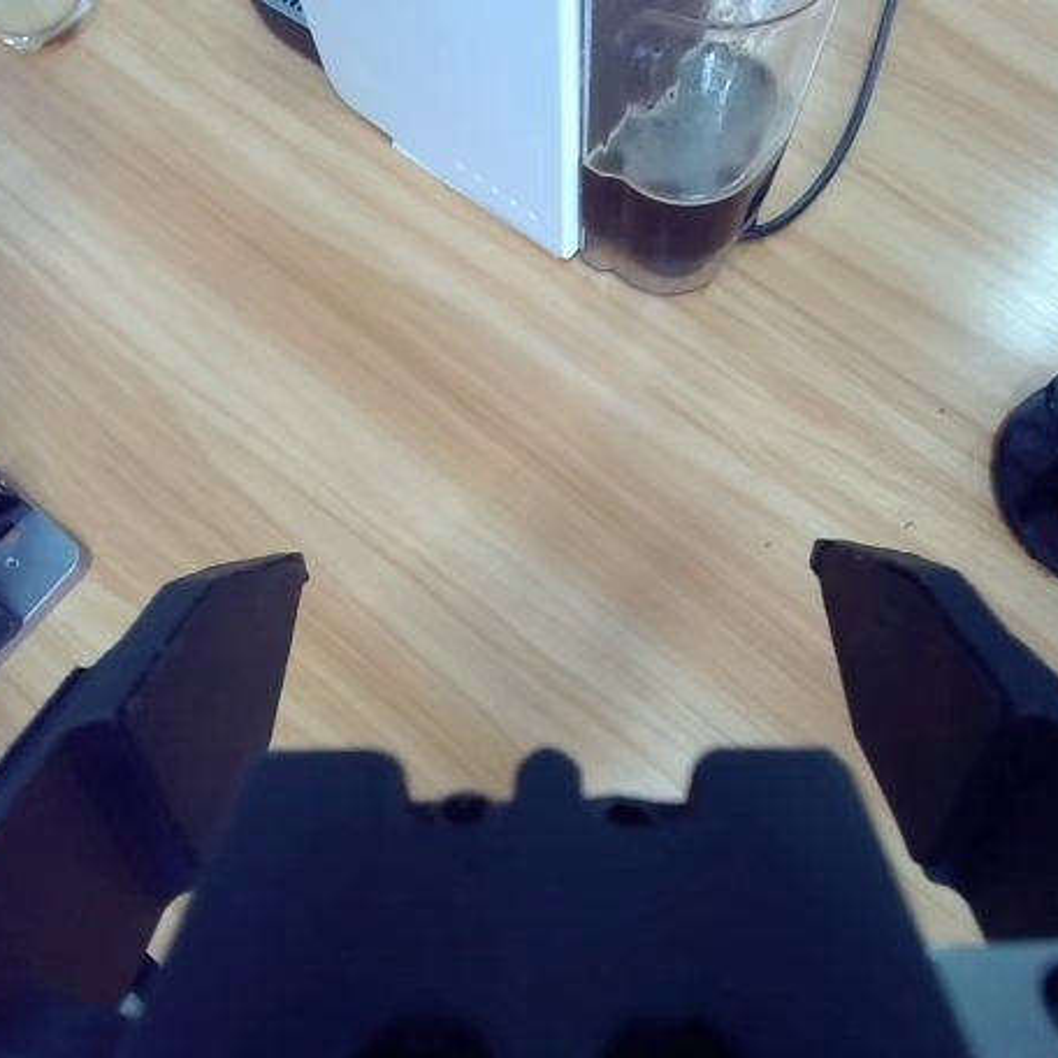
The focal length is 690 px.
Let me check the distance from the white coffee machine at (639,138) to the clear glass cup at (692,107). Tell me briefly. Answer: I get 1.1 inches.
